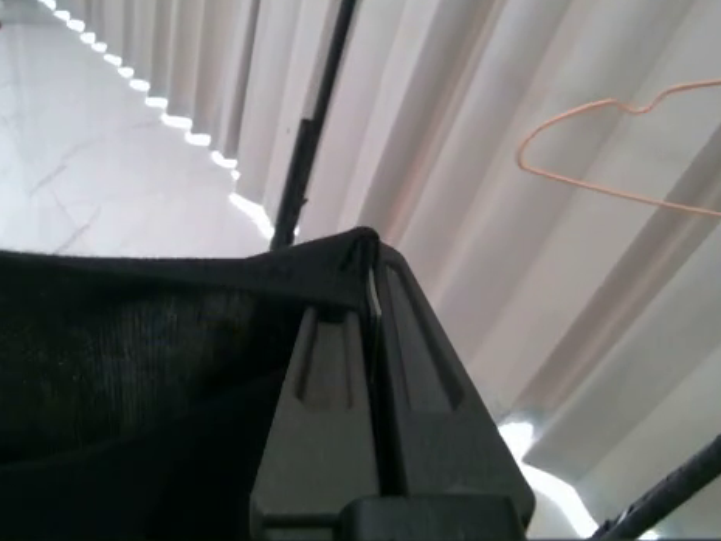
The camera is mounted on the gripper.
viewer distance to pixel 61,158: 5.7ft
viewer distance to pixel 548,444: 3.7ft
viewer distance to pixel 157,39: 6.8ft
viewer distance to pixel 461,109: 3.6ft
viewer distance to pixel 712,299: 2.8ft
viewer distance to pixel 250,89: 4.8ft
